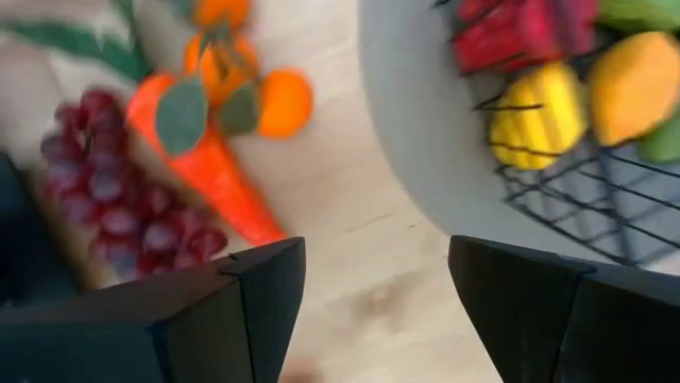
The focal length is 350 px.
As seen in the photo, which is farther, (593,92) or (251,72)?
(593,92)

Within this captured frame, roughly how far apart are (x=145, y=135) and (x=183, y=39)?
0.224 feet

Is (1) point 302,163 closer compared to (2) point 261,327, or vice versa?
(2) point 261,327

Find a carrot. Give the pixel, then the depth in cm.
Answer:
[208, 169], 20.3 cm

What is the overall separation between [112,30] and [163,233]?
126 mm

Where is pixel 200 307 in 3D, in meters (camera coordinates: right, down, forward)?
(-0.020, 0.016, 0.047)

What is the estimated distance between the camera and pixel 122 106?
21.2 centimetres

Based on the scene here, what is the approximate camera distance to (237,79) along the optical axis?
19.3cm

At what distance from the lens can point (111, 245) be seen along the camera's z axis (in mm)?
191

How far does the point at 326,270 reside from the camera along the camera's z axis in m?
0.259

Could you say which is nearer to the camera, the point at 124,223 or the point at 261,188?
the point at 124,223

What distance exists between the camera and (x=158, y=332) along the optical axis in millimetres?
39

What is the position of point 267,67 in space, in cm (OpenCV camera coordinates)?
(-4.9, -8.3, 22.4)

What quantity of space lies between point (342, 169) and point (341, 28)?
0.094 meters

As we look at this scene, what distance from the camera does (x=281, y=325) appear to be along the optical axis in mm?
85

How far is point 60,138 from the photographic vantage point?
7.38 inches

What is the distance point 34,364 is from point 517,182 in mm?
286

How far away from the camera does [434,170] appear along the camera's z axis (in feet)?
0.834
